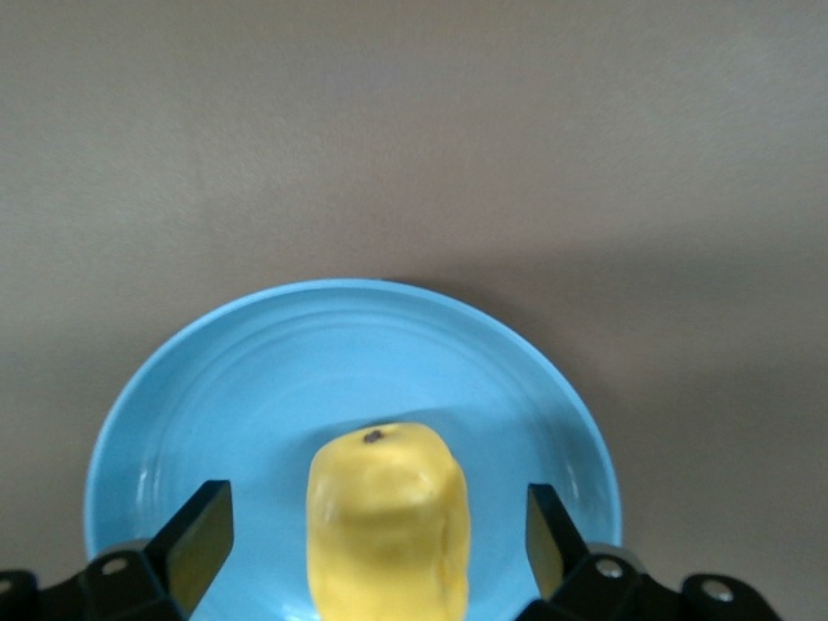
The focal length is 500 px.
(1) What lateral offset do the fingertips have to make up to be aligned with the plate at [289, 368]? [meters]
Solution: 0.038 to the left
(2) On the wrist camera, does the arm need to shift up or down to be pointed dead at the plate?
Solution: up
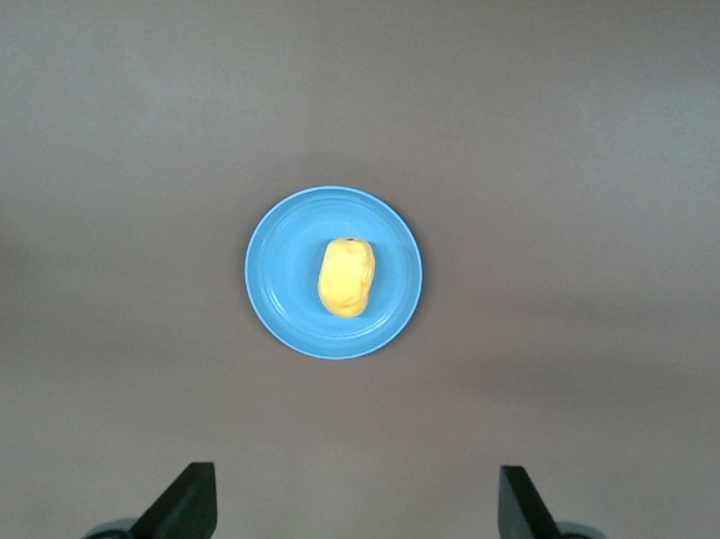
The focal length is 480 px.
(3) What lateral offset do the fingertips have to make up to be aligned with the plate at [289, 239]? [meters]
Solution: 0.105 to the left
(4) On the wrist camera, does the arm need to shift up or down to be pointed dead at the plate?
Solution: up
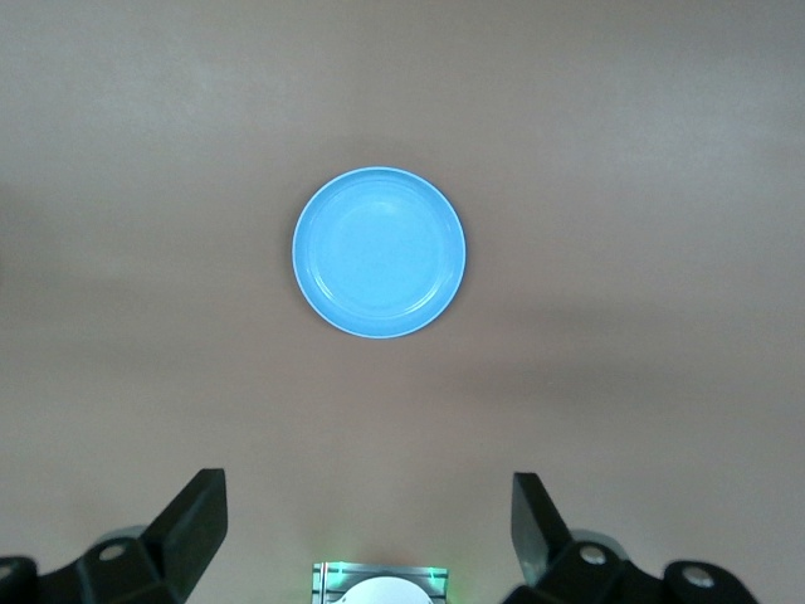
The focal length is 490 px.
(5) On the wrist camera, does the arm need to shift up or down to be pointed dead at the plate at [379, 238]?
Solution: up
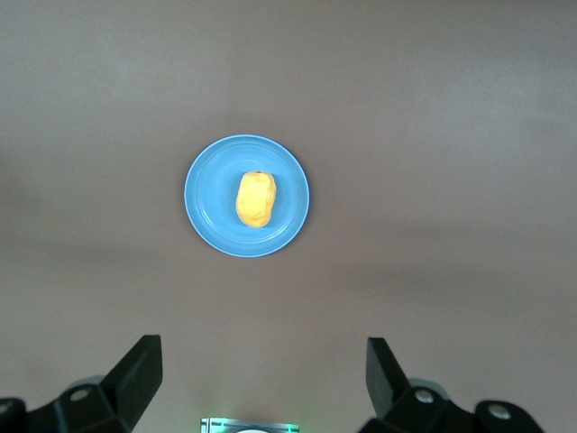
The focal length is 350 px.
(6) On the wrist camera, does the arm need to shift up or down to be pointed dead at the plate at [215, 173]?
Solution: up
